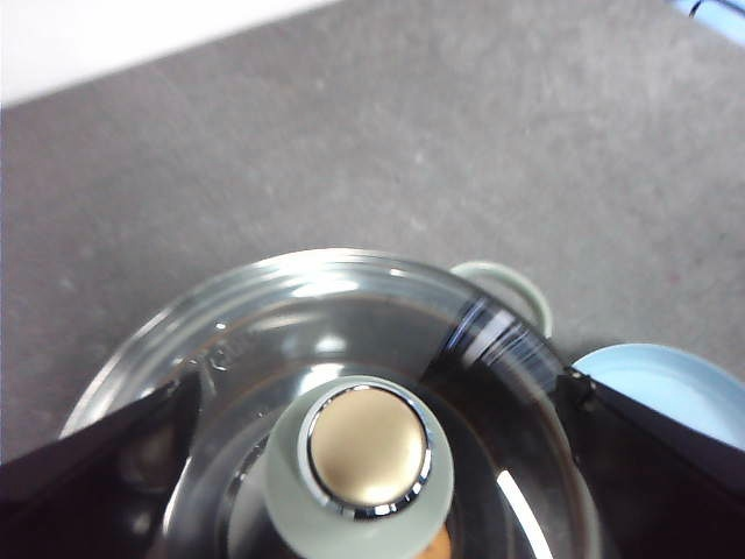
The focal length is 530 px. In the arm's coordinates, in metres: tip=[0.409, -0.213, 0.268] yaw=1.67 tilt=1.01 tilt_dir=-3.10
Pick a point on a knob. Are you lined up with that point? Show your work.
Knob: at (363, 447)
Spot straight below the gripper: (366, 461)
Gap right in the image ≈ -0.002 m
Gap up in the image ≈ 0.004 m
Image right, in the arm's axes = (cos(yaw), sin(yaw)) = (cos(1.67), sin(1.67)) = (-0.099, 0.995)
Image up, in the arm's axes = (-sin(yaw), cos(yaw)) = (-0.995, -0.099)
Move = gap right · image right + gap up · image up = -0.002 · (-0.099, 0.995) + 0.004 · (-0.995, -0.099) = (-0.004, -0.002) m
Target = tip + move = (0.409, -0.213) + (-0.004, -0.002) = (0.405, -0.215) m
Length of the move = √((-0.004)² + (-0.002)²) = 0.004 m
Lined up (within 0.02 m)? 0.004 < 0.02, so yes
